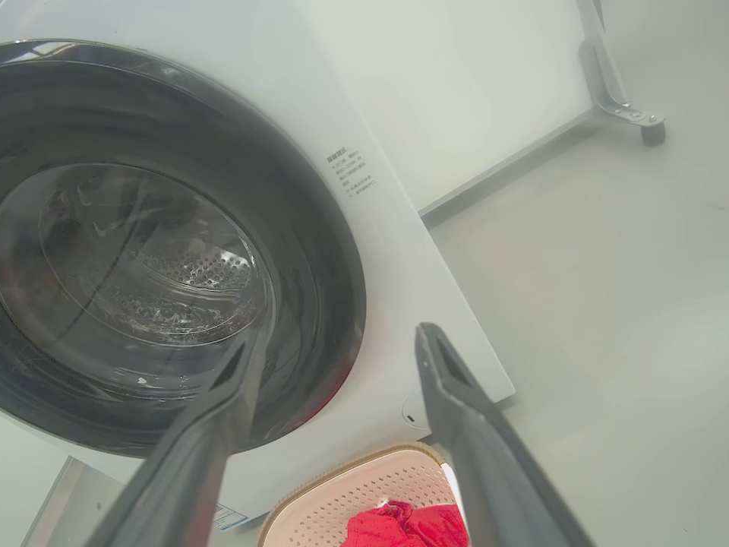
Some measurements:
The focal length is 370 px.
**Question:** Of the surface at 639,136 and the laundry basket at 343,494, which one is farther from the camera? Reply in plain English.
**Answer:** Comparing the surface at 639,136 and the laundry basket at 343,494, the more distant object is the surface at 639,136.

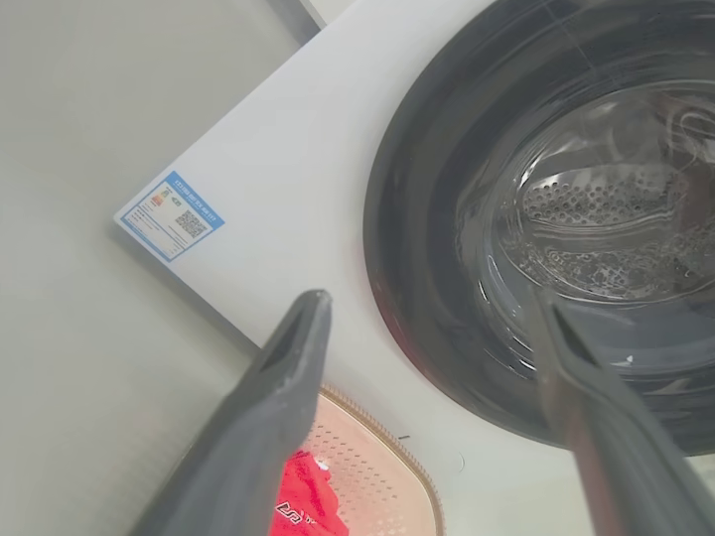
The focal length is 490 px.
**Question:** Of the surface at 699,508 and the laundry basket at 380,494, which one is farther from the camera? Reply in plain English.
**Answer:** Comparing the surface at 699,508 and the laundry basket at 380,494, the more distant object is the laundry basket at 380,494.

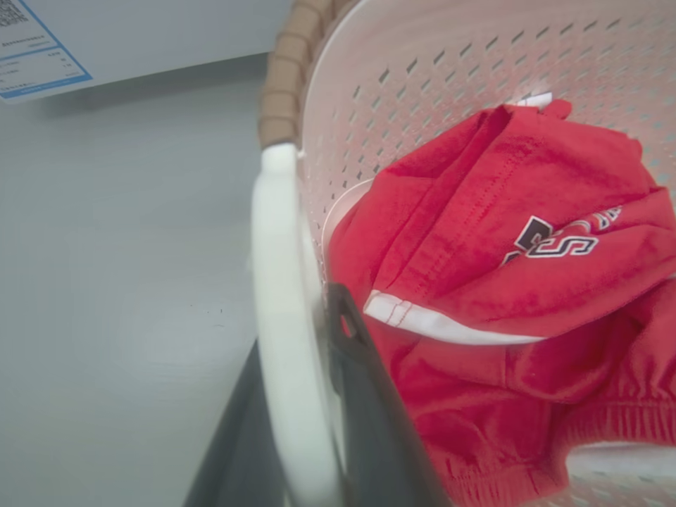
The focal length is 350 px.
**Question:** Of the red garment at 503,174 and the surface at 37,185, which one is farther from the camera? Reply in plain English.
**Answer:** Comparing the red garment at 503,174 and the surface at 37,185, the more distant object is the surface at 37,185.

